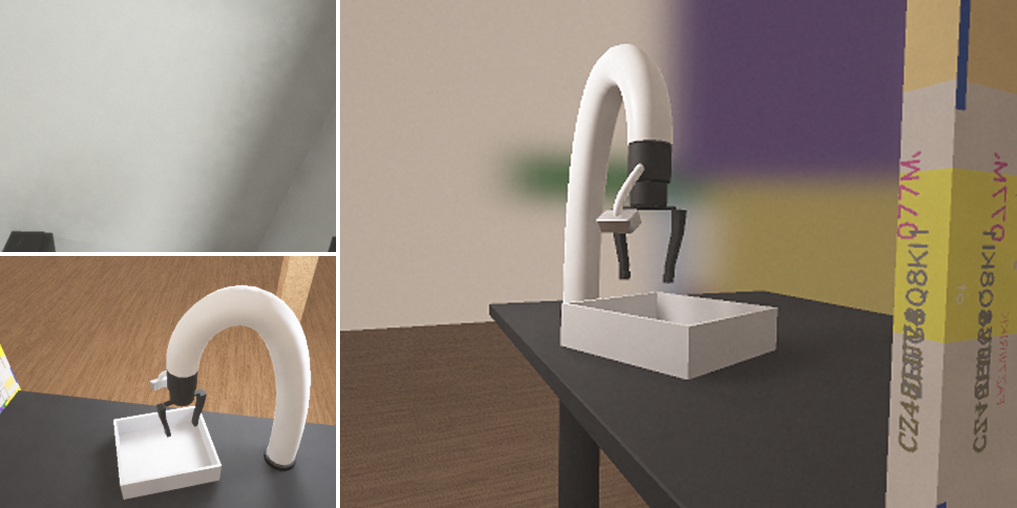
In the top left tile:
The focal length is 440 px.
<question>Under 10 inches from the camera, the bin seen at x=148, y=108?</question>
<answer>yes</answer>
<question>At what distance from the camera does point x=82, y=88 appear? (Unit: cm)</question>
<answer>20.9 centimeters or so.</answer>
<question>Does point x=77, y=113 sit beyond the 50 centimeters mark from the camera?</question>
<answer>no</answer>
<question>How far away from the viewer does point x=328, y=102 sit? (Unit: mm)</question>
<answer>216 millimeters.</answer>
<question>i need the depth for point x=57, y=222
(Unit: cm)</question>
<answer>25.3 centimeters or so.</answer>
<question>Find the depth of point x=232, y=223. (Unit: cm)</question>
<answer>It's roughly 25.5 centimeters from the lens.</answer>
